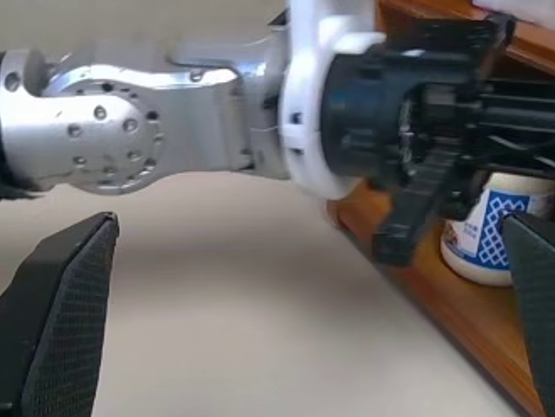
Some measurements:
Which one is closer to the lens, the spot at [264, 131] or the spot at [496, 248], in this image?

The spot at [264, 131] sits closer.

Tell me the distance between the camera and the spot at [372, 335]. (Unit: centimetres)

It's about 36.7 cm away.

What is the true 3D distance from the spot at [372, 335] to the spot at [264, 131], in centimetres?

About 17.0 cm.

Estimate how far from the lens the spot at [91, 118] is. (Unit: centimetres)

About 24.0 cm from the camera.

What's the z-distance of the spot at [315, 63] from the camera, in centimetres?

21.2 cm, roughly.

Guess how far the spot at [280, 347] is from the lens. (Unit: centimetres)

Somewhere near 35.2 cm.

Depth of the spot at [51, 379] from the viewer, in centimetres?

The depth is 7.5 cm.

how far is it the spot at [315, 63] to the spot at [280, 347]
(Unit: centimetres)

approx 18.5 cm

